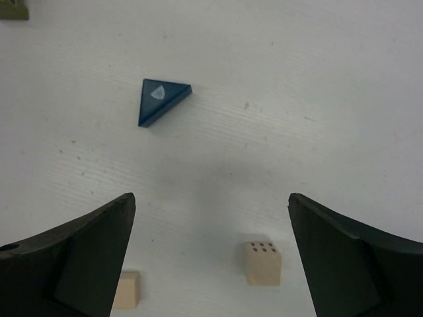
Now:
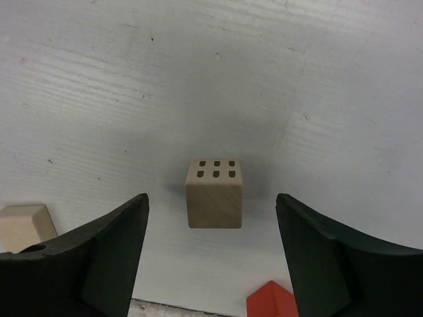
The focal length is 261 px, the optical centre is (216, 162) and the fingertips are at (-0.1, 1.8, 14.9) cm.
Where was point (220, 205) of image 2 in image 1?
[268, 269]
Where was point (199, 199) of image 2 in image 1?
[256, 265]
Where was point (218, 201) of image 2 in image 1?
[267, 266]
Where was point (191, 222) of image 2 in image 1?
[249, 281]
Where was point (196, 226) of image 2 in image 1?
[253, 283]
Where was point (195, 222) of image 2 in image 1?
[252, 280]
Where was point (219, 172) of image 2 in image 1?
[266, 249]
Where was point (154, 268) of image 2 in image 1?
out of view
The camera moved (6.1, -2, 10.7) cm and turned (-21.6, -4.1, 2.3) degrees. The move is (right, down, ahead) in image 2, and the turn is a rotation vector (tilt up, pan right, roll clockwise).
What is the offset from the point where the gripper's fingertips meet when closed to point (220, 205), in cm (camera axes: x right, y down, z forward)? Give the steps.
Match in image 1: (268, 269)
Lens distortion: small
Corrected for the turn = (268, 269) rotated by (21.6, 4.1, -2.3) degrees = (285, 164)
Shift in x = 285 − 220 = 65 px
Pixels from centre = 285 − 216 = 69 px
Depth = (focal length × move right − pixels from centre × move ahead) ÷ shift = (261 × 6.1 − 69 × 10.7) ÷ 65 = (1592.1 − 738.3) ÷ 65 = 853.8 ÷ 65 = 13.1 cm
Right of the camera = (x − centre x) × depth ÷ focal length = (220 − 216) × 13.1 ÷ 261 = 0.2 cm
Down from the camera = (y − centre y) × depth ÷ focal length = (205 − 162) × 13.1 ÷ 261 = 2.2 cm
Offset = (right, down, depth) − fingertips = (0.2, 2.2, 13.1) − (-0.1, 1.8, 14.9) = (0.3, 0.4, -1.8) cm
Between the fingers? maybe
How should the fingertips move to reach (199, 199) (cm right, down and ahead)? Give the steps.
Match in image 1: (256, 265)
Lens distortion: small
Corrected for the turn = (256, 265) rotated by (21.6, 4.1, -2.3) degrees = (274, 160)
Shift in x = 274 − 199 = 75 px
Pixels from centre = 274 − 216 = 58 px
Depth = (focal length × move right − pixels from centre × move ahead) ÷ shift = (261 × 6.1 − 58 × 10.7) ÷ 75 = (1592.1 − 620.6) ÷ 75 = 971.5 ÷ 75 = 13.0 cm
Right of the camera = (x − centre x) × depth ÷ focal length = (199 − 216) × 13.0 ÷ 261 = -0.8 cm
Down from the camera = (y − centre y) × depth ÷ focal length = (199 − 162) × 13.0 ÷ 261 = 1.8 cm
Offset = (right, down, depth) − fingertips = (-0.8, 1.8, 13.0) − (-0.1, 1.8, 14.9) = (-0.7, 0.0, -1.9) cm
Between the fingers? maybe
